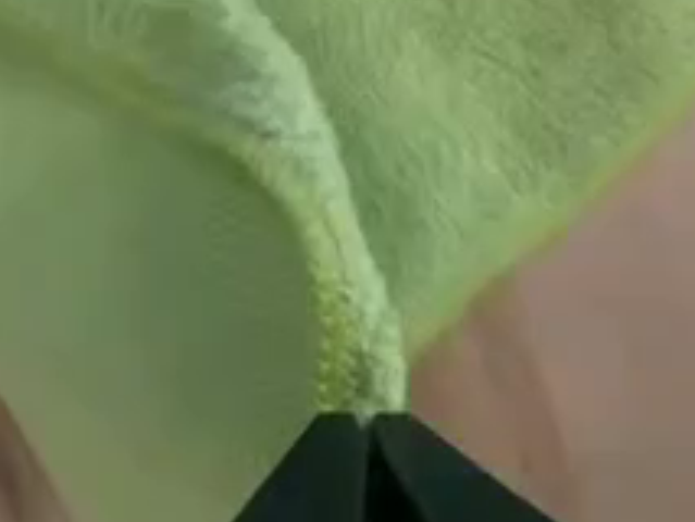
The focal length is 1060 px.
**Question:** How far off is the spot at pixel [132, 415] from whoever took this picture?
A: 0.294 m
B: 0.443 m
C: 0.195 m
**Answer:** C

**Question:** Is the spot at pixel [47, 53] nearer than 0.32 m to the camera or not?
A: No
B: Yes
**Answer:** B

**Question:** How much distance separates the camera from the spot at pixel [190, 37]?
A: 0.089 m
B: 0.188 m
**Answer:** B

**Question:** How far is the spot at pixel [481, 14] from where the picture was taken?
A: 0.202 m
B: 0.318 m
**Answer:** A

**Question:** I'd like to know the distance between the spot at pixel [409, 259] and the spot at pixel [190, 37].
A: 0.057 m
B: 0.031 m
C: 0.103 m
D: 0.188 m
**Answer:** A

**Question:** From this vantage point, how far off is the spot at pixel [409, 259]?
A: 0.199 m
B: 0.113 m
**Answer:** A

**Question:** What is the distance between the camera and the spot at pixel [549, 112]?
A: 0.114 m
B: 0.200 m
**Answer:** B

